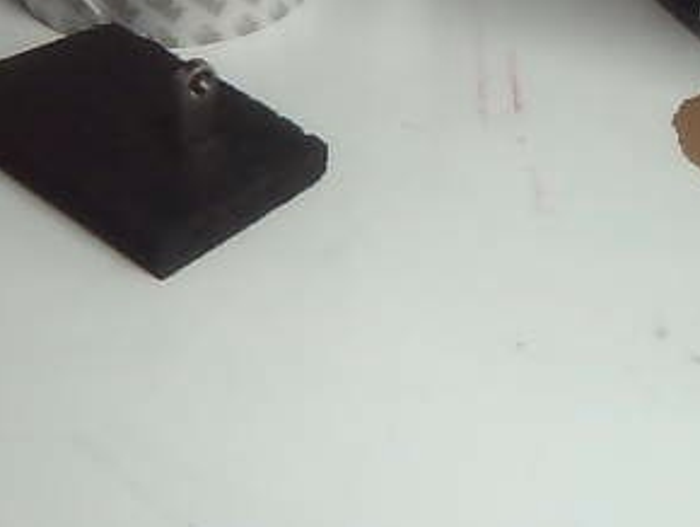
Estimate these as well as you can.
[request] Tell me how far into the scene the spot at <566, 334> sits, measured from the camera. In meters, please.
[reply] 0.296
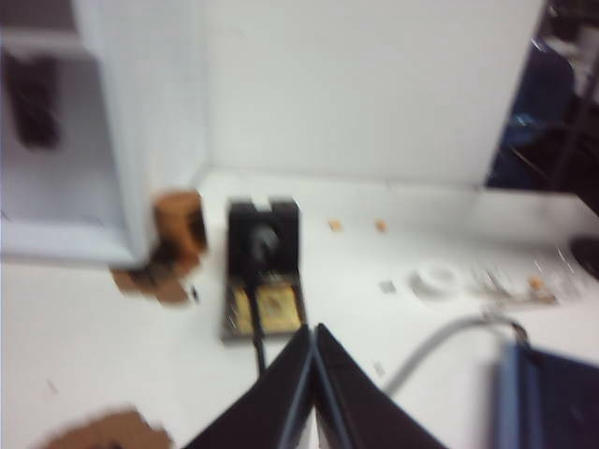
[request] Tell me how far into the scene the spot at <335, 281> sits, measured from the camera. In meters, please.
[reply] 0.425
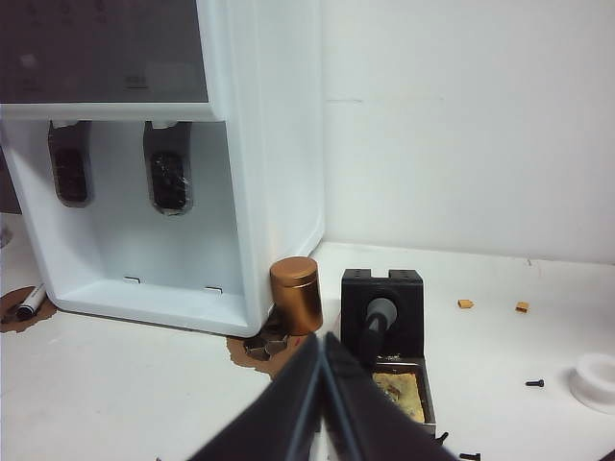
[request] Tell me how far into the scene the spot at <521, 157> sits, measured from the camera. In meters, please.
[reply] 0.523
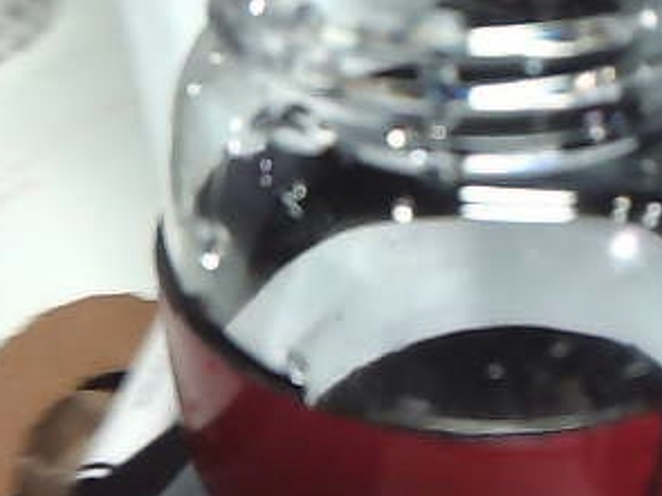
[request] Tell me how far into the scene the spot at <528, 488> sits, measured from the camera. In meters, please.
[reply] 0.074
